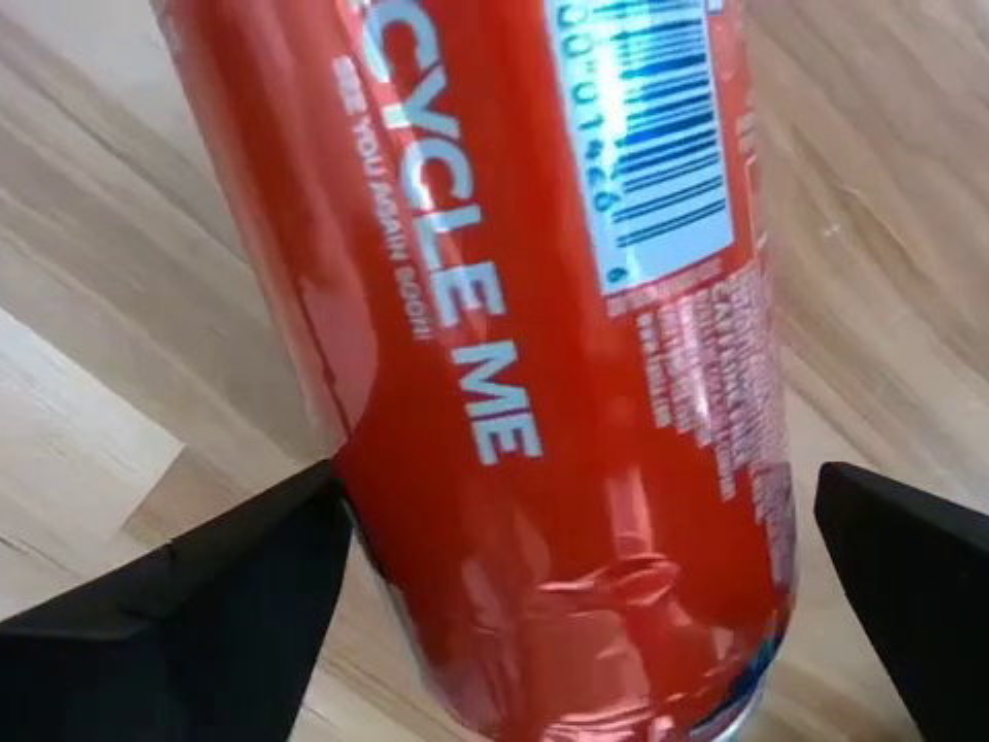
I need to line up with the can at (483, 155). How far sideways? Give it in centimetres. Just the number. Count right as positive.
-1.6
